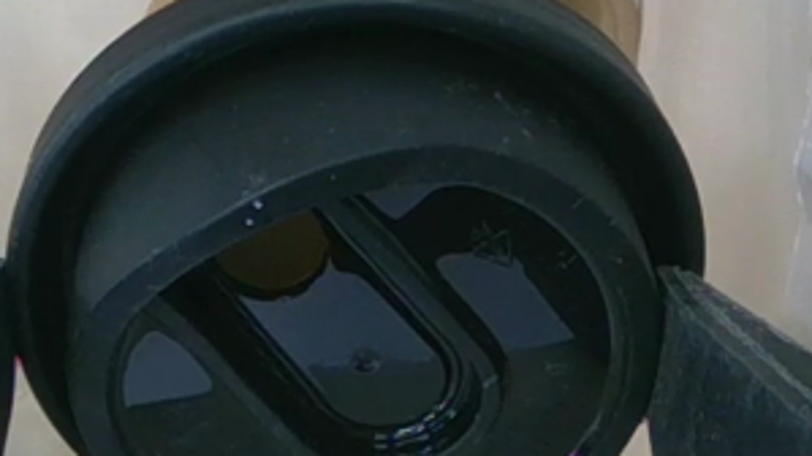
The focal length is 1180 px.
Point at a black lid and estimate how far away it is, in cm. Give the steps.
Position in the image: (354, 218)
Endpoints: (38, 142), (652, 378)
Size in the image = sqrt((652 - 38)**2 + (378 - 142)**2) = 658 px
True size ~ 7.4 cm
Distance = focal length * true size / size in the image = 1180 * 7.4 / 658 = 13.3 cm
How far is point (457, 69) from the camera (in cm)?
12.5
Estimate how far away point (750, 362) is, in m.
0.11
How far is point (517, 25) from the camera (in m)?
0.12
